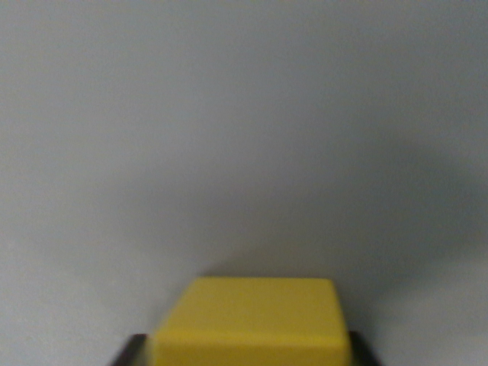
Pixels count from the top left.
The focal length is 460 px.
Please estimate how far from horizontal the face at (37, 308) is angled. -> 0°
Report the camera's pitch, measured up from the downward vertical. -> 9°
